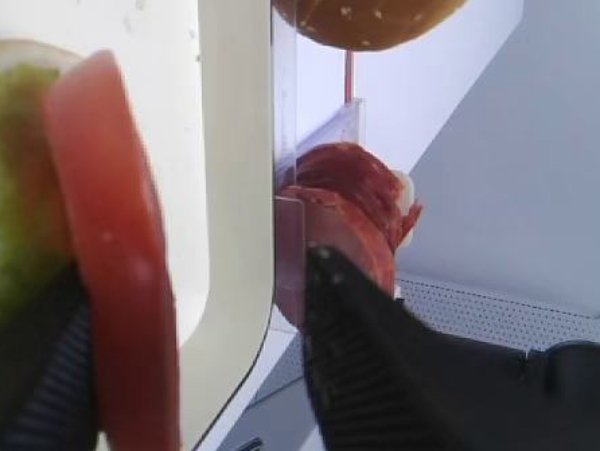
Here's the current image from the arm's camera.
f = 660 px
<question>What planar nudge makes the fingers point straight at the red tomato slice at pixel [96, 148] in centimetres? Answer in a sentence.</question>
<answer>That's 1.9 centimetres to the left and 3.1 centimetres up.</answer>
<question>What's the z-distance of the red tomato slice at pixel [96, 148] from the camera in centimetres? Answer in a sentence.</question>
<answer>It's 10.6 centimetres away.</answer>
